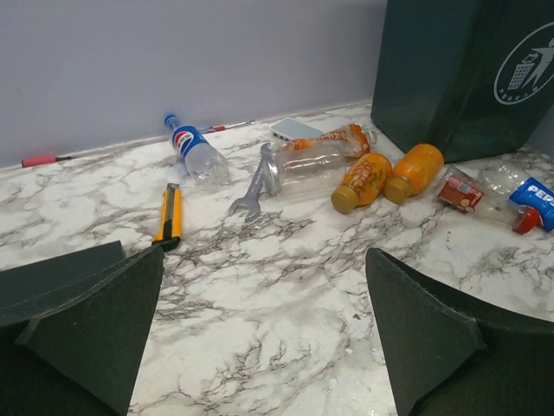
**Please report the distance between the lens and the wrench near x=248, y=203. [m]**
0.552 meters

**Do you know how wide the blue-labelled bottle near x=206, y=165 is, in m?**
0.053 meters

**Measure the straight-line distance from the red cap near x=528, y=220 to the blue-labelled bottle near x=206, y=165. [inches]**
20.5 inches

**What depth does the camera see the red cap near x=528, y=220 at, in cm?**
51.0 centimeters

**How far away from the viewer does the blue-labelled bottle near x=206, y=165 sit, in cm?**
59.0 centimeters

